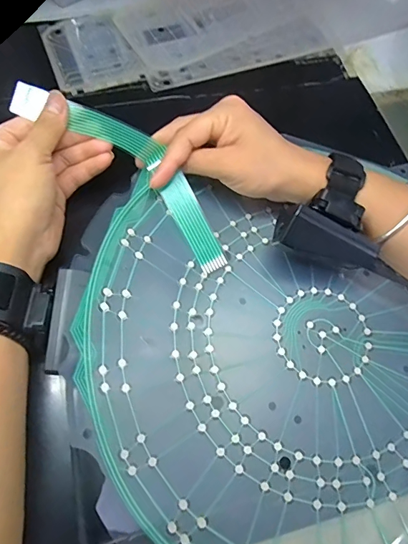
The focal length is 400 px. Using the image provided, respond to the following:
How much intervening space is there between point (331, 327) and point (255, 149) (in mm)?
144

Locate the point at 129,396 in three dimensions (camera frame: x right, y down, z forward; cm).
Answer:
(-4.7, 7.9, 25.4)

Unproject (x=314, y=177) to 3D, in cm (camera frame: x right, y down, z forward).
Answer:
(8.1, -6.9, 29.5)

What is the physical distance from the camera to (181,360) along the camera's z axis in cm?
27.8

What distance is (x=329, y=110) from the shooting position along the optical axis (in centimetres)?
39.8

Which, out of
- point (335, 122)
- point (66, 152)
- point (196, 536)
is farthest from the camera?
point (335, 122)

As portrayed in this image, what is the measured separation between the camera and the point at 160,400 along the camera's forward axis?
26.3 centimetres

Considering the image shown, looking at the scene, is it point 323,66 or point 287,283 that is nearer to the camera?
point 287,283

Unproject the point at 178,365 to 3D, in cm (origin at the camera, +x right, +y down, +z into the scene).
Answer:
(-1.7, 6.4, 27.6)

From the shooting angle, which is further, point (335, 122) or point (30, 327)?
point (335, 122)

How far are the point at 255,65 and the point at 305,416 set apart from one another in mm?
342

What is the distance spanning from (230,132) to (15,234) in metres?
0.163

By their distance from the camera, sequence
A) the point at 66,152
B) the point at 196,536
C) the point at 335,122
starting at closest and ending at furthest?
the point at 196,536 → the point at 66,152 → the point at 335,122

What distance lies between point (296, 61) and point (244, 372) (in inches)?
12.97

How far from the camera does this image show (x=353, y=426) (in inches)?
11.00

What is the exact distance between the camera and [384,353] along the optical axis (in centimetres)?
30.1

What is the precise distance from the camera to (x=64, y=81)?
38.2 centimetres

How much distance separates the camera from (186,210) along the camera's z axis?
0.310 metres

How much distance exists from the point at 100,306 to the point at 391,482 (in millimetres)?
226

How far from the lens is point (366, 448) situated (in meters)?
0.274

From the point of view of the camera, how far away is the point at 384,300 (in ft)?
1.040

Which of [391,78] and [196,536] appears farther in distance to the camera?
[391,78]

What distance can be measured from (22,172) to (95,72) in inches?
7.38
